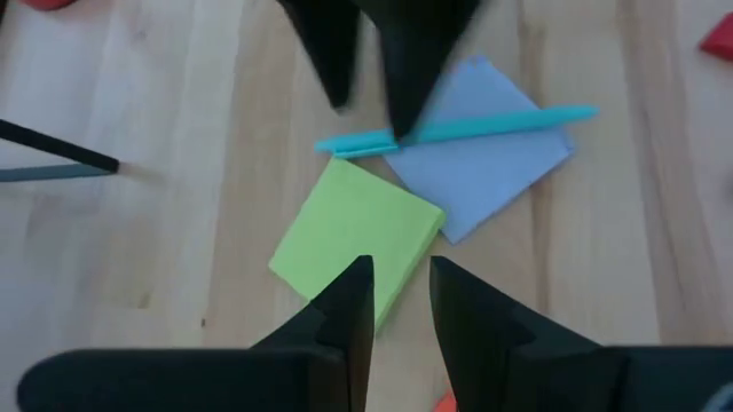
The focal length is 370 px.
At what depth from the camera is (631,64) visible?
0.589 feet

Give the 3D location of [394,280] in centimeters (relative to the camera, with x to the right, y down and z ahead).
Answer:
(1.2, 3.4, 17.5)

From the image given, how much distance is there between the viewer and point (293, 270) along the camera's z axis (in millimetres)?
203

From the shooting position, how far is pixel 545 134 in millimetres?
169

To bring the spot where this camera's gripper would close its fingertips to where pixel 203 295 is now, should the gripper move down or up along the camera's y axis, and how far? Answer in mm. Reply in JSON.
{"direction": "down", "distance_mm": 34}

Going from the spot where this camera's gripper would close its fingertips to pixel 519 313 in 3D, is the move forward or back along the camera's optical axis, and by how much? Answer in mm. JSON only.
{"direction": "back", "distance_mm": 40}

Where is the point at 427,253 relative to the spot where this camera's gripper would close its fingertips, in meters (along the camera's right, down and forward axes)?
(0.020, 0.003, 0.081)

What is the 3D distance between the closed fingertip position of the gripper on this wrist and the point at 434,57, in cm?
7.8

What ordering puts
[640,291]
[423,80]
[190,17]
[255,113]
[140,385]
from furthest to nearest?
[190,17] > [255,113] > [640,291] > [423,80] > [140,385]

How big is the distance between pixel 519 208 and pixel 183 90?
0.803ft

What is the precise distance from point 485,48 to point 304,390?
0.693ft

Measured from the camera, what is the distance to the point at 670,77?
0.568 ft

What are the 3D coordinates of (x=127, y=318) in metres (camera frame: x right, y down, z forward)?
(-0.159, 0.072, 0.241)

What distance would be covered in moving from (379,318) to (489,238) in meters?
0.066

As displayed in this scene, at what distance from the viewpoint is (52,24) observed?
0.345 meters

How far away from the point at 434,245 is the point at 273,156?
116 mm

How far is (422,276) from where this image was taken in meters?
0.188

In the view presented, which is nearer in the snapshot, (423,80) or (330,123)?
(423,80)

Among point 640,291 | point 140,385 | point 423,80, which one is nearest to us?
point 140,385

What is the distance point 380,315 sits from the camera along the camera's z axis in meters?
0.174

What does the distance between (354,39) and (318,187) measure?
0.080 m

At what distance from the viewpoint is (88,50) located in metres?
0.319

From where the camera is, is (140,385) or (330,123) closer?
(140,385)

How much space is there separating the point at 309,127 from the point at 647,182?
0.179 metres

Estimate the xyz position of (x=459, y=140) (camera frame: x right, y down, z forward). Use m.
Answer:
(0.046, -0.035, 0.189)

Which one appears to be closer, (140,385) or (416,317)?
(140,385)

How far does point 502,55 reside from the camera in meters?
0.201
